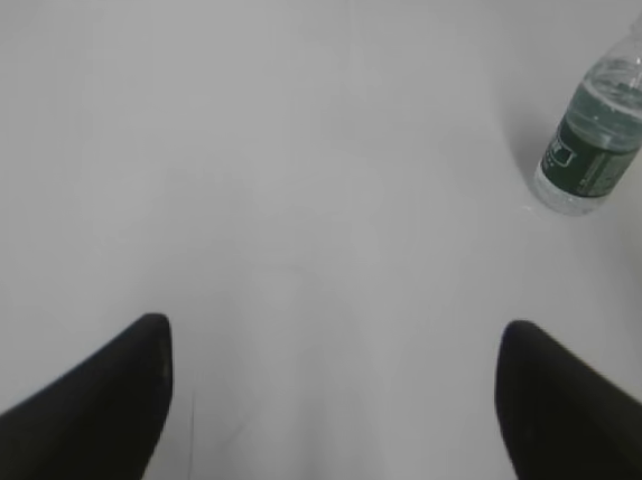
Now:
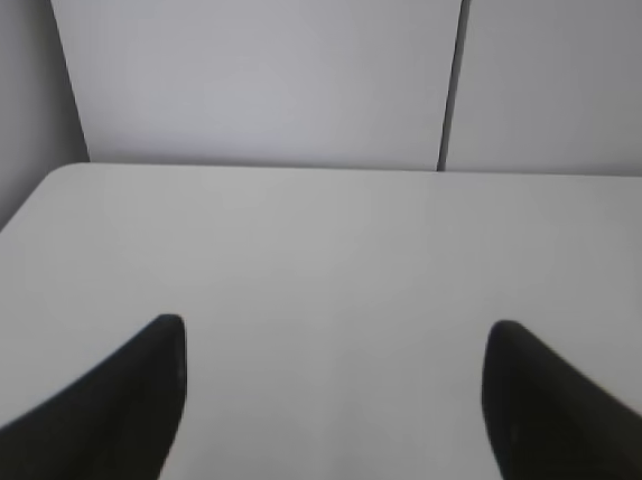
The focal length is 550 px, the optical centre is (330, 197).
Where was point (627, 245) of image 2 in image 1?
[498, 33]
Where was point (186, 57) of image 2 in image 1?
out of view
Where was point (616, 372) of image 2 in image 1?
[472, 116]
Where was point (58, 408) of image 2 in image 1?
on the gripper
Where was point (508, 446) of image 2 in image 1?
on the gripper
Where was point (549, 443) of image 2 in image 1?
on the gripper
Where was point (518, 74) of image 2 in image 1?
out of view
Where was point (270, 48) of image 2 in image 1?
out of view
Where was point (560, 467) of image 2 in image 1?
on the gripper
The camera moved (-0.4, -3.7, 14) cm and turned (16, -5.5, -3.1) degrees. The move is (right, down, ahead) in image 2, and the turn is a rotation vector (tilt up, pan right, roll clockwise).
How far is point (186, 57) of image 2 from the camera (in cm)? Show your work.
In image 1: out of view, so can't triangulate
Depth ≈ 52.4 cm
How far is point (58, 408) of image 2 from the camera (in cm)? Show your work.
In image 1: it moves with the camera, so can't triangulate
Depth ≈ 8.0 cm
